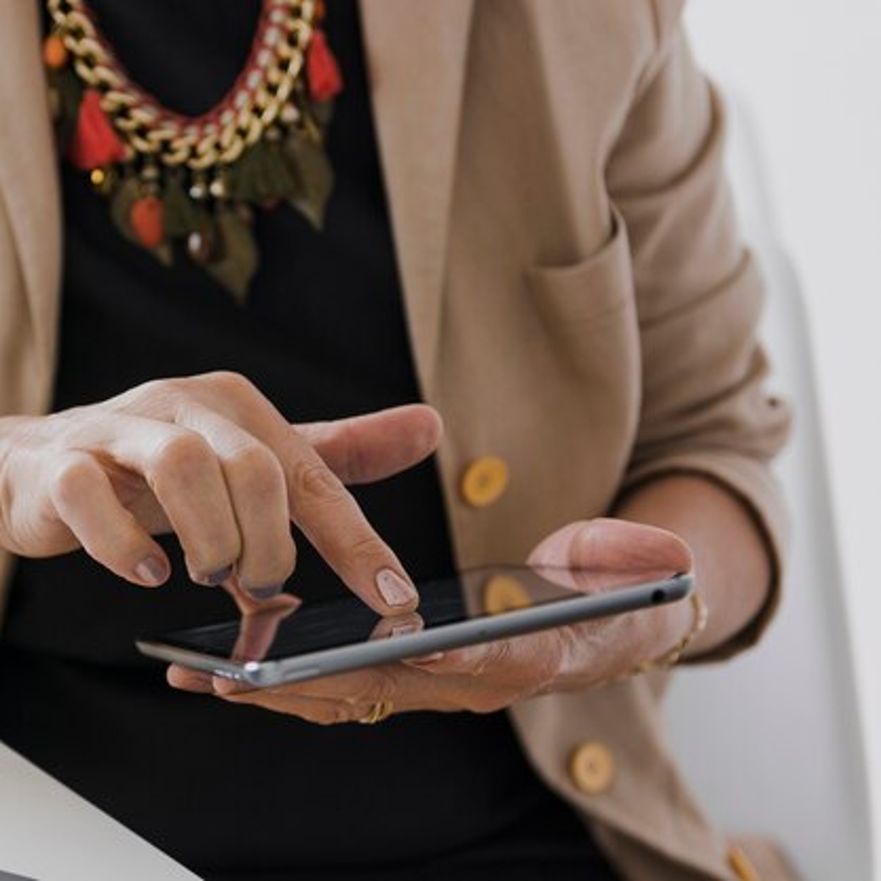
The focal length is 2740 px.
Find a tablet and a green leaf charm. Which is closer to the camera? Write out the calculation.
Tablet: at (408, 634), depth ≈ 89.9 cm
Green leaf charm: at (309, 178), depth ≈ 124.8 cm
Depths: 89.9 < 124.8
Closer to the camera: tablet
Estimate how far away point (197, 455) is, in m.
0.936
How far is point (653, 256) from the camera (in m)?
1.323
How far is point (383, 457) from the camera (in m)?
1.037
